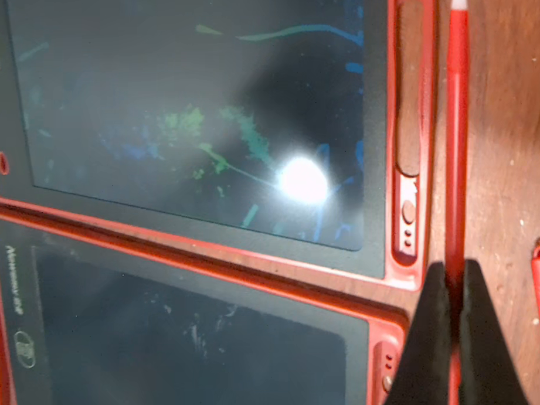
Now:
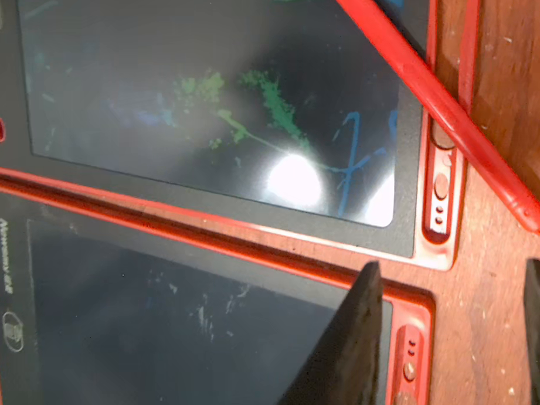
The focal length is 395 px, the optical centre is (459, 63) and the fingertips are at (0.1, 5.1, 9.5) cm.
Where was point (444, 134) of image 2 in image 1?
[409, 163]
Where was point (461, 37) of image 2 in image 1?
[419, 72]
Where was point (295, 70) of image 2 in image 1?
[268, 105]
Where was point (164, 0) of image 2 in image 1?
[146, 41]
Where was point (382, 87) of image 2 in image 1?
[348, 120]
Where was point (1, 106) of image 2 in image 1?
[3, 141]
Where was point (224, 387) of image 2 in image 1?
[218, 400]
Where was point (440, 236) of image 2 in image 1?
[409, 258]
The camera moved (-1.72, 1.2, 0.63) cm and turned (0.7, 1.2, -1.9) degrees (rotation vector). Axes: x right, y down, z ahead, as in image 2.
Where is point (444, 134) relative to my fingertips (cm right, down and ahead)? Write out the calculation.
Match in image 1: (409, 163)
Lens distortion: small
Corrected for the turn = (409, 163) rotated by (-0.7, -1.2, 1.9) degrees = (397, 167)
Shift in x = 397 − 444 = -47 px
Pixels from centre = 397 − 459 = -62 px
Depth = (focal length × move right − pixels from centre × move ahead) / shift = (395 × (-1.72) − (-62) × 0.63) / (-47) = (-679.4 − (-39.06)) / (-47) = -640.34 / (-47) = 13.6 cm
Right of the camera = (x − centre x) × depth / focal length = (444 − 459) × 13.6 / 395 = -0.5 cm
Down from the camera = (y − centre y) × depth / focal length = (134 − 63) × 13.6 / 395 = 2.4 cm
From the fingertips = (right, down, depth) − fingertips = (-0.5, 2.4, 13.6) − (0.1, 5.1, 9.5) = (-0.6, -2.7, 4.1) cm
Between the fingers? no
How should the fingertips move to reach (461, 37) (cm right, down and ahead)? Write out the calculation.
Match in image 1: (419, 72)
Lens distortion: small
Corrected for the turn = (419, 72) rotated by (-0.7, -1.2, 1.9) degrees = (410, 75)
Shift in x = 410 − 461 = -51 px
Pixels from centre = 410 − 459 = -49 px
Depth = (focal length × move right − pixels from centre × move ahead) / shift = (395 × (-1.72) − (-49) × 0.63) / (-51) = (-679.4 − (-30.87)) / (-51) = -648.53 / (-51) = 12.7 cm
Right of the camera = (x − centre x) × depth / focal length = (461 − 459) × 12.7 / 395 = 0.1 cm
Down from the camera = (y − centre y) × depth / focal length = (37 − 63) × 12.7 / 395 = -0.8 cm
From the fingertips = (right, down, depth) − fingertips = (0.1, -0.8, 12.7) − (0.1, 5.1, 9.5) = (0.0, -5.9, 3.2) cm
Between the fingers? no
